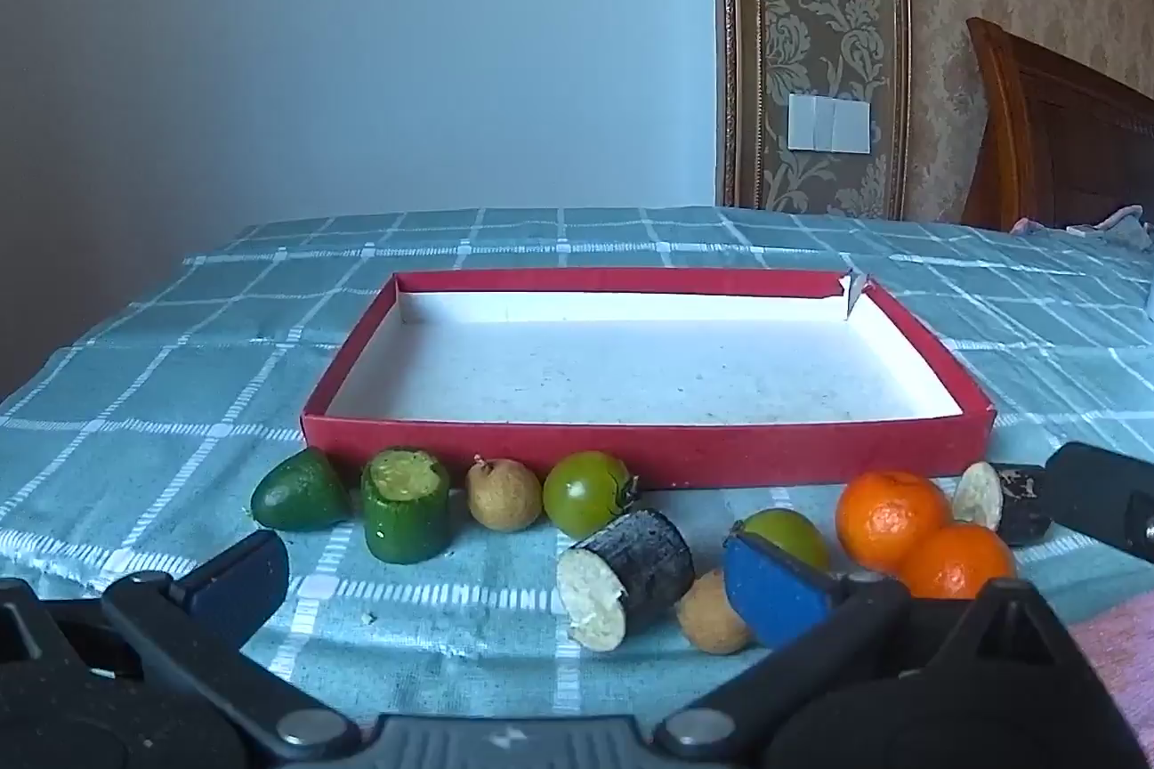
Operator: the small brown fruit located at column 504, row 492 how wide
(Unit: cm)
Robot: 2.7 centimetres
Operator: Find the distance between the orange located at column 884, row 512 and the camera. (Unit: cm)
Robot: 20.1 centimetres
